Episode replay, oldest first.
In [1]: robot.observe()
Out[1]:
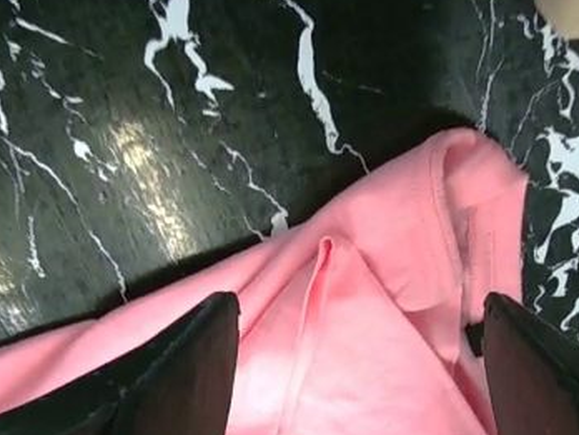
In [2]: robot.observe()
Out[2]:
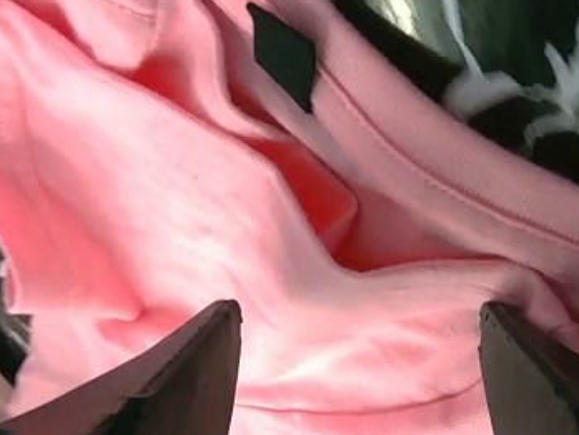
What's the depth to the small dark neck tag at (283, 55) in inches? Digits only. 5
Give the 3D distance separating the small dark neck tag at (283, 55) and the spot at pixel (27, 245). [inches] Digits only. 5
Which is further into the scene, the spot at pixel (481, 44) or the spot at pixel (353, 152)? spot at pixel (353, 152)
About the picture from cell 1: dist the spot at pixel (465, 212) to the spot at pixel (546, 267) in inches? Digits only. 2
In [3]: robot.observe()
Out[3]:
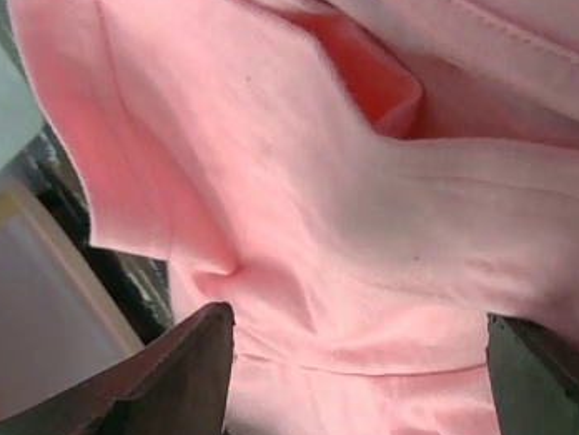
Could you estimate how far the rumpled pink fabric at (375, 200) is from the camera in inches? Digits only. 5
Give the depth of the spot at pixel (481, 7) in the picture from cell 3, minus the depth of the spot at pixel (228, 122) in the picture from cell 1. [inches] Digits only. -6
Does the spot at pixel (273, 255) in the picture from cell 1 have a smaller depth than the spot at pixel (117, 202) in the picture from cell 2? nope
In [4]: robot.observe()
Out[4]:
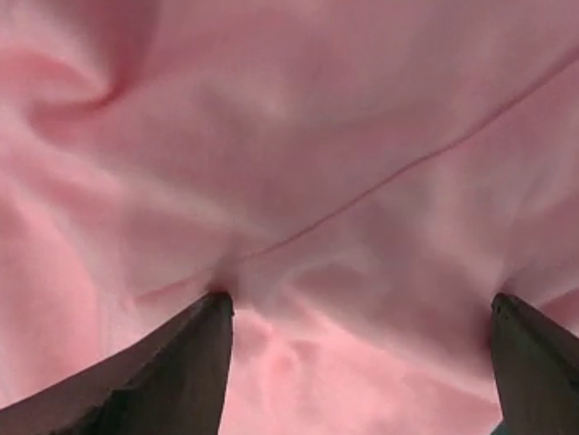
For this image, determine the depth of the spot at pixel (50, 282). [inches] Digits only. 7
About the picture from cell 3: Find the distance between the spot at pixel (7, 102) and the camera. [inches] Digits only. 16
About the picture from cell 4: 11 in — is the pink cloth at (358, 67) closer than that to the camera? yep
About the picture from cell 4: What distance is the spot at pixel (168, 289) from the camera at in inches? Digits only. 6
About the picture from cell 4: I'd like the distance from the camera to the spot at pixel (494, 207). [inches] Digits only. 5
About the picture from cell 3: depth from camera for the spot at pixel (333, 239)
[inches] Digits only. 6
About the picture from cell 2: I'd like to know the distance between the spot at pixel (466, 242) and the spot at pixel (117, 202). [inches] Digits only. 4
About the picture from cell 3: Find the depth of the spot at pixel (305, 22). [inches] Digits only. 5
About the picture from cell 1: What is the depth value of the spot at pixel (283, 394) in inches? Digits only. 11
